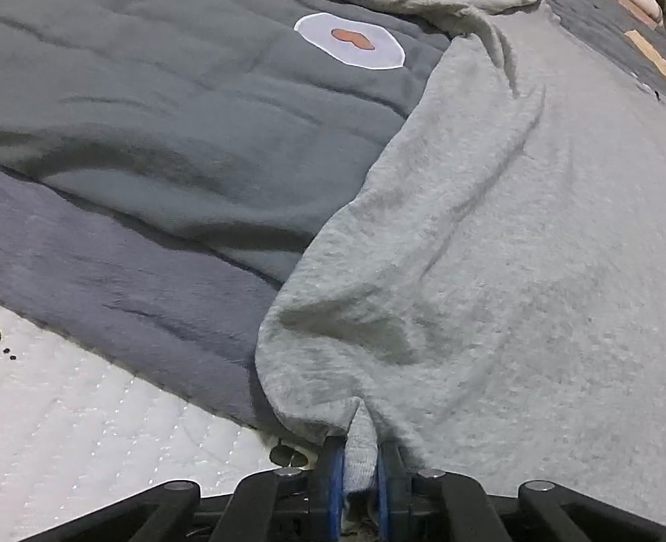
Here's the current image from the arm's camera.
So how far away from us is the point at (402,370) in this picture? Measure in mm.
Roughly 174 mm.
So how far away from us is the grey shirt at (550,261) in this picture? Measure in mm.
Roughly 219 mm.
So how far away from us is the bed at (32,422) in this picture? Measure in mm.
Roughly 137 mm.
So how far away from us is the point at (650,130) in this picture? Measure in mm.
Roughly 421 mm.
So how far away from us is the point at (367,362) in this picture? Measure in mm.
Roughly 171 mm.
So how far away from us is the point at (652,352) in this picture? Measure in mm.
Roughly 221 mm.
